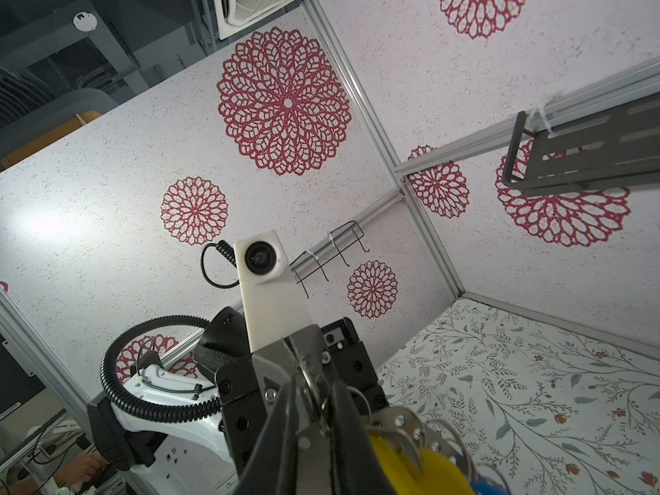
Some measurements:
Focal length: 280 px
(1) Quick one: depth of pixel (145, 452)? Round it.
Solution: 36 cm
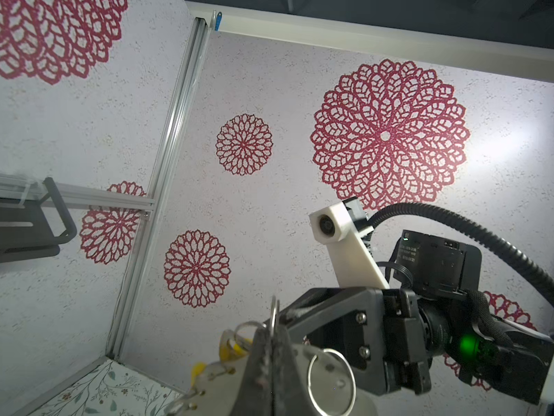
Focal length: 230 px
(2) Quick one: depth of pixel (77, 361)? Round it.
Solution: 58 cm
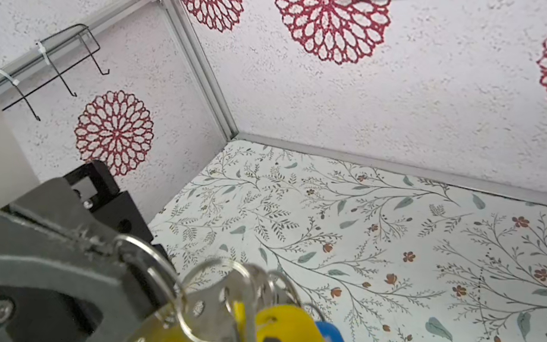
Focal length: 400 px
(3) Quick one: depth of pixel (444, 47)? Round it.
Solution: 54 cm
